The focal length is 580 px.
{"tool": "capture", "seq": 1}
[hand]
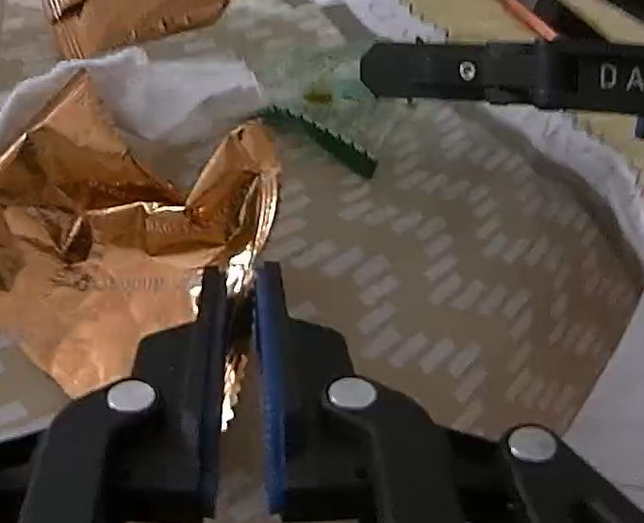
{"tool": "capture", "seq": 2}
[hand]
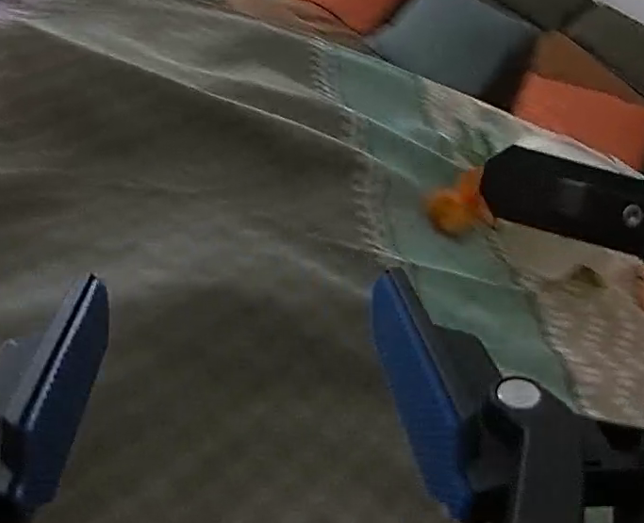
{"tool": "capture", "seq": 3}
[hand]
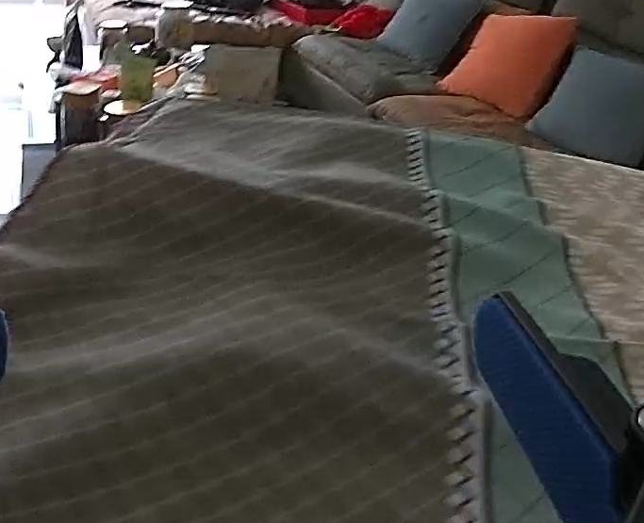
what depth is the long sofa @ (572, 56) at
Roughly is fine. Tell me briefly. 65 inches.
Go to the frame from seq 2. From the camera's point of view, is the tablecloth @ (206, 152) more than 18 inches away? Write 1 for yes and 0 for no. 0
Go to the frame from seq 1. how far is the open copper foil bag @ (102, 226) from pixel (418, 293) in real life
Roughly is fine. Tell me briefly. approx 4 inches
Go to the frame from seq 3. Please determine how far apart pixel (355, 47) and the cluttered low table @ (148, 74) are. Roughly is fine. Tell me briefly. Somewhere around 50 inches.
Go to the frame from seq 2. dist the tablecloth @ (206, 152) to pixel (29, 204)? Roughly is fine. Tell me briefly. Just about 4 inches.
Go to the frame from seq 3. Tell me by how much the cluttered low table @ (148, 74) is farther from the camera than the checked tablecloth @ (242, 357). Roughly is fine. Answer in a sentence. It's 35 inches deeper.
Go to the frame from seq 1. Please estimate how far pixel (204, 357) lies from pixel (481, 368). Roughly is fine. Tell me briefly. 4 inches
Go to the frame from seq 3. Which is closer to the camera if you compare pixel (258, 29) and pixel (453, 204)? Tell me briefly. Looks like pixel (453, 204).
